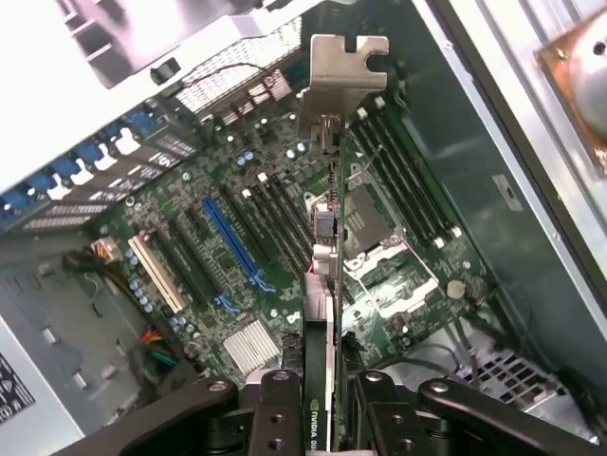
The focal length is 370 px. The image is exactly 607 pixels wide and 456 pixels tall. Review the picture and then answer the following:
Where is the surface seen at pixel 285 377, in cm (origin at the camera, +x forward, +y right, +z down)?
(10.7, -0.5, 4.1)

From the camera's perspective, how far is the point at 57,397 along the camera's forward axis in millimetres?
241

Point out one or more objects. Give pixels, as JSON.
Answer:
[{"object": "gpu", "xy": [321, 247]}]

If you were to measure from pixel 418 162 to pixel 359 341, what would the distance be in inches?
7.60

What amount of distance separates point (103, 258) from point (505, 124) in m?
0.340

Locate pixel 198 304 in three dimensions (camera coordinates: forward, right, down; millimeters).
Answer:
(376, -105, 72)

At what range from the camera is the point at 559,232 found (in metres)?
0.234

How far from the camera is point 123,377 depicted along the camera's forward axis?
0.308 m

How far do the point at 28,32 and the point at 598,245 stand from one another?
2.129ft

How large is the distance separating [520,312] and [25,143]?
0.440m

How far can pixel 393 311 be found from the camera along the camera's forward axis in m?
0.336

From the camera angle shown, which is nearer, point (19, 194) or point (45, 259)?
point (19, 194)

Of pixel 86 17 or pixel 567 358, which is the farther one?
pixel 86 17

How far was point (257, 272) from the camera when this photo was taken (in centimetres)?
37.4

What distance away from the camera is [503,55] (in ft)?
1.279

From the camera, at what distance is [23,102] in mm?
387

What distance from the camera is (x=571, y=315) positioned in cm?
27.0

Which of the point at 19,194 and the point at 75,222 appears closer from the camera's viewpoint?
the point at 19,194
